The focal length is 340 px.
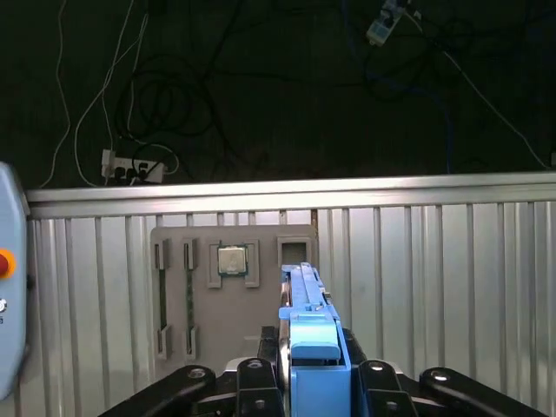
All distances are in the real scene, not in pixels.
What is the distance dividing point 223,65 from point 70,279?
102.6cm

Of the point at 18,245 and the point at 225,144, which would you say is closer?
the point at 18,245

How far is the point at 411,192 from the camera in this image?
0.437 metres

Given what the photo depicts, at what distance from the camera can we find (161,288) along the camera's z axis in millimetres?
424

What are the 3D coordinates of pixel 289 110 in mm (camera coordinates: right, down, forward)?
(43, -374, 1257)

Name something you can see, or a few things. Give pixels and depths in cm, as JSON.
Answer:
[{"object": "small square chip", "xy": [230, 259], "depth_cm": 42.0}, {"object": "grey holder plate", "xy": [235, 314], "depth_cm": 43.4}, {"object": "disk", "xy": [306, 300], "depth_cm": 16.4}, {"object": "ribbed metal desk", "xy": [434, 278], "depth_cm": 43.9}]

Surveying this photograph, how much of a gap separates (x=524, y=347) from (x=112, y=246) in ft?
1.798

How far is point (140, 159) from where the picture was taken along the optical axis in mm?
1261

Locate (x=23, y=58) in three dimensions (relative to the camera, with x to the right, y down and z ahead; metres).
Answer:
(-0.954, -0.579, 1.276)

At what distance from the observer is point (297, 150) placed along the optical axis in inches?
49.60

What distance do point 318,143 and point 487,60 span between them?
702mm

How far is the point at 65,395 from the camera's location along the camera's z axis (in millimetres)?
447

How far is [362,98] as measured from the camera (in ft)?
4.126

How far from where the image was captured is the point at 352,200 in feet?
1.438

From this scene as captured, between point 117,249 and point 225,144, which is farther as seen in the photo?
point 225,144

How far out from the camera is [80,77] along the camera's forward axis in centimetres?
126.8

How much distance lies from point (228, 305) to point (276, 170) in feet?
2.862

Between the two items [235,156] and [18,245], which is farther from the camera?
[235,156]
